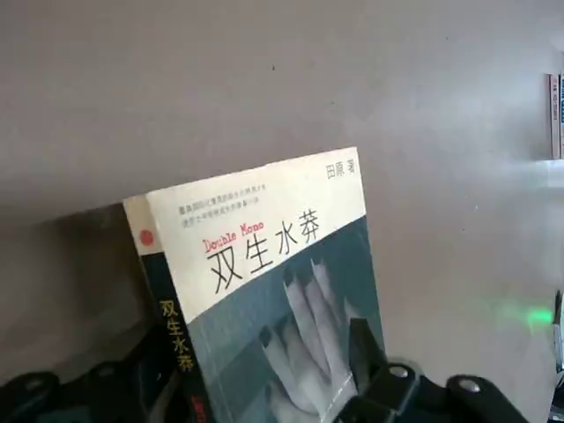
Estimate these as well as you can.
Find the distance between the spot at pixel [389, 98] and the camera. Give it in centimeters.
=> Close to 29.9cm.
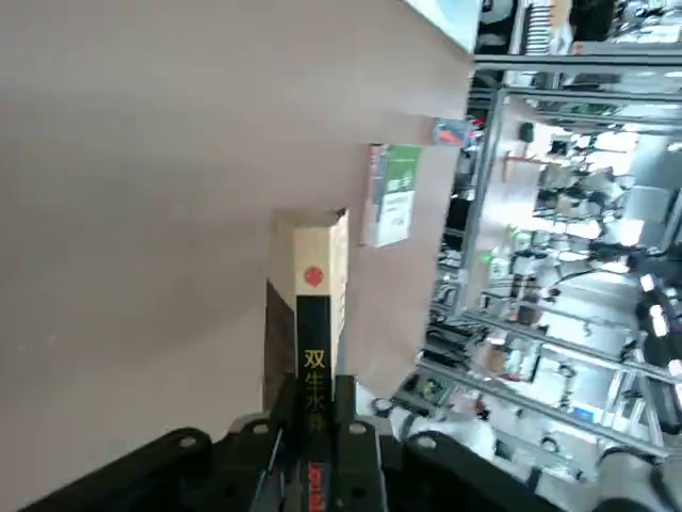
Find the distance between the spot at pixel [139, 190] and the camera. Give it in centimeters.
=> Close to 46.9cm.
